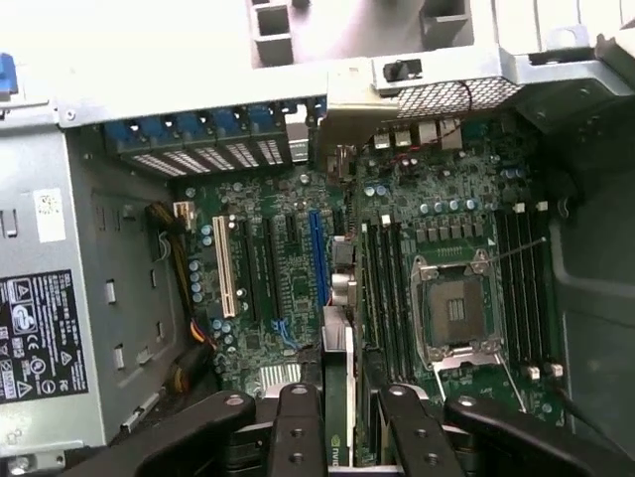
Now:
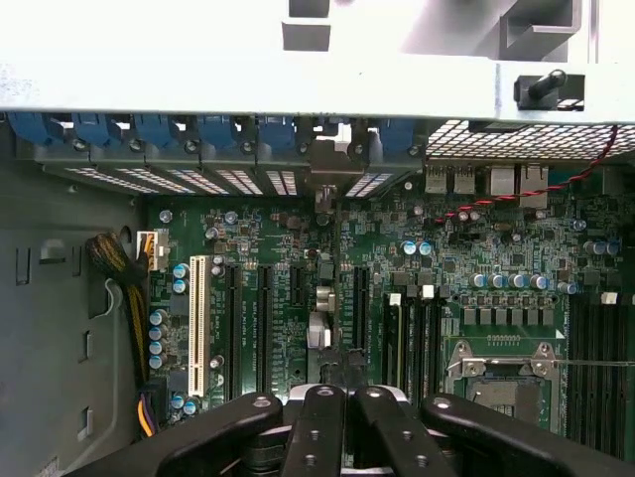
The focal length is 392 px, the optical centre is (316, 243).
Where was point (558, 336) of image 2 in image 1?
[490, 243]
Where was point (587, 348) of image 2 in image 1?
[510, 247]
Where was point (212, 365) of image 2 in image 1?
[238, 294]
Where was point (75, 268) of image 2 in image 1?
[141, 226]
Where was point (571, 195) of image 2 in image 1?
[487, 137]
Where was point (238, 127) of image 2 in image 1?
[237, 116]
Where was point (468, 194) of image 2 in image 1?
[407, 146]
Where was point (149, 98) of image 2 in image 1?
[189, 103]
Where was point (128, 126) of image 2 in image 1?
[170, 124]
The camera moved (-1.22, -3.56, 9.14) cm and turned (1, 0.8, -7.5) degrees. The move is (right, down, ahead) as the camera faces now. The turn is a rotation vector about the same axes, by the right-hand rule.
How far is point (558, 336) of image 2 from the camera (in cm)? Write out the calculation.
Match in image 1: (490, 243)
Lens distortion: small
Corrected for the turn = (490, 243) rotated by (-1, -0.8, 7.5) degrees = (482, 272)
Parallax in x = 482 - 558 = -76 px
Pixels from centre = 482 - 316 = 166 px
Depth = (focal length * move right - pixels from centre * move ahead) / parallax = (392 * (-1.22) - 166 * 9.14) / (-76) = (-478.24 - 1517.24) / (-76) = -1995.48 / (-76) = 26.3 cm
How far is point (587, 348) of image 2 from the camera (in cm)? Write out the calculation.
Match in image 1: (510, 247)
Lens distortion: small
Corrected for the turn = (510, 247) rotated by (-1, -0.8, 7.5) degrees = (501, 279)
Parallax in x = 501 - 587 = -86 px
Pixels from centre = 501 - 316 = 185 px
Depth = (focal length * move right - pixels from centre * move ahead) / parallax = (392 * (-1.22) - 185 * 9.14) / (-86) = (-478.24 - 1690.9) / (-86) = -2169.14 / (-86) = 25.2 cm
